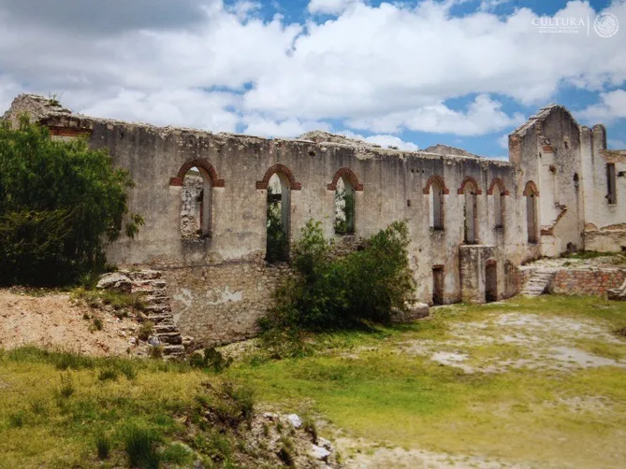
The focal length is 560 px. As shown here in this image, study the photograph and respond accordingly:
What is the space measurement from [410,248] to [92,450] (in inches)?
556

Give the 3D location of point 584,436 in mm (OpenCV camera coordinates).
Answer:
(3734, 2788, 7750)

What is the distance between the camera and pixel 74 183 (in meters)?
10.6

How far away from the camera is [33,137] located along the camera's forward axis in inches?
416

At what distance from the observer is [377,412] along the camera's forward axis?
28.6ft

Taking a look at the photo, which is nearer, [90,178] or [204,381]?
[204,381]

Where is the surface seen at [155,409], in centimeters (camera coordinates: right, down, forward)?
(-176, 197, 628)

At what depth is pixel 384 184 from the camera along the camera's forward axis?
1749 cm

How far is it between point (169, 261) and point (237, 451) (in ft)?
23.5

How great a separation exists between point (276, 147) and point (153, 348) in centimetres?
690

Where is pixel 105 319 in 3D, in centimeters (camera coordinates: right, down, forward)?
(-360, 148, 968)

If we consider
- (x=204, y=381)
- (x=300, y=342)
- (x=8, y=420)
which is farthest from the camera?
(x=300, y=342)

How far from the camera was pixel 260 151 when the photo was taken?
564 inches

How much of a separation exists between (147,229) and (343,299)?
5.24 m

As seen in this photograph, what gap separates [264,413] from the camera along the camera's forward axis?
751 cm

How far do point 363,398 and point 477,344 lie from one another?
532 centimetres

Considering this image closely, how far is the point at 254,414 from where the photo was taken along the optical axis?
7.34m

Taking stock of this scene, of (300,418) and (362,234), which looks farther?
(362,234)

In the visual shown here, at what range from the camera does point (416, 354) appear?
12561 millimetres

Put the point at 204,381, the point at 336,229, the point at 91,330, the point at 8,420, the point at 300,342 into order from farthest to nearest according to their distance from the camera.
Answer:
the point at 336,229 → the point at 300,342 → the point at 91,330 → the point at 204,381 → the point at 8,420

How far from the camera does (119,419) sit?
5.95 metres

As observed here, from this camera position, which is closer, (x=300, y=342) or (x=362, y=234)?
(x=300, y=342)

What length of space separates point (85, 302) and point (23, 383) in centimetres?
353
